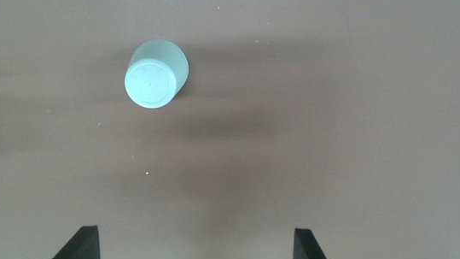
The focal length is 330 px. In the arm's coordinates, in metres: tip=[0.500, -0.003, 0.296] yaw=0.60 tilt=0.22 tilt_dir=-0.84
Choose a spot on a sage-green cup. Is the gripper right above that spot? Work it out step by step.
Sage-green cup: pixel (155, 76)
Where the gripper would land: (204, 87)
Gap right in the image ~ -0.051 m
Gap up in the image ~ 0.035 m
Image right, in the arm's axes = (cos(yaw), sin(yaw)) = (cos(0.60), sin(0.60)) = (0.825, 0.565)
Image up, in the arm's axes = (-sin(yaw), cos(yaw)) = (-0.565, 0.825)
Move = gap right * image right + gap up * image up = -0.051 * (0.825, 0.565) + 0.035 * (-0.565, 0.825) = (-0.062, 0.000) m
Goal = tip + move = (0.500, -0.003) + (-0.062, 0.000) = (0.438, -0.003) m
Distance to move = sqrt((-0.062)**2 + 0.000**2) = 0.062 m
Lined up (within 0.02 m)? 0.062 >= 0.02, so no
